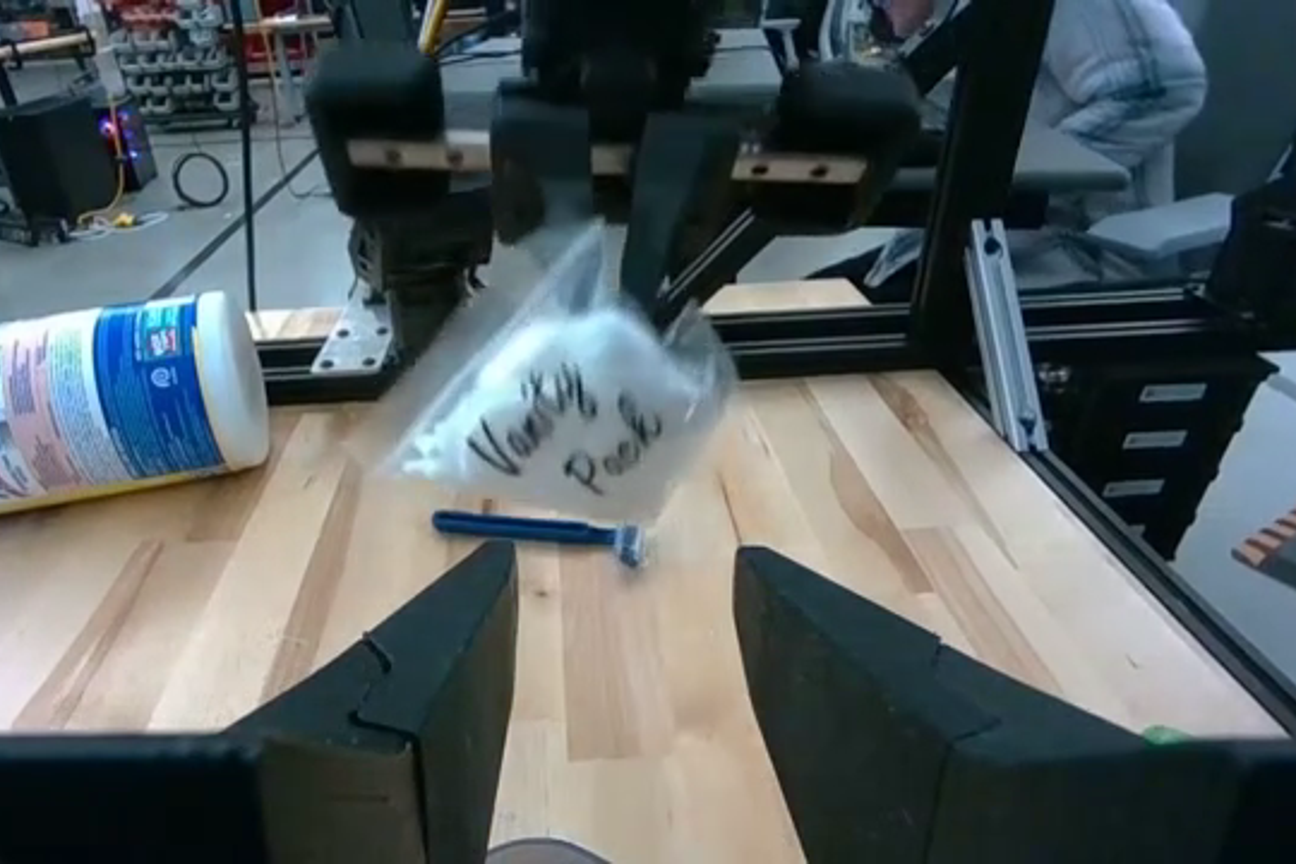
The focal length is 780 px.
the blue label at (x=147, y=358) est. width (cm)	5
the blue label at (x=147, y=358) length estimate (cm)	9
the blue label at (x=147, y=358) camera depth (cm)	41
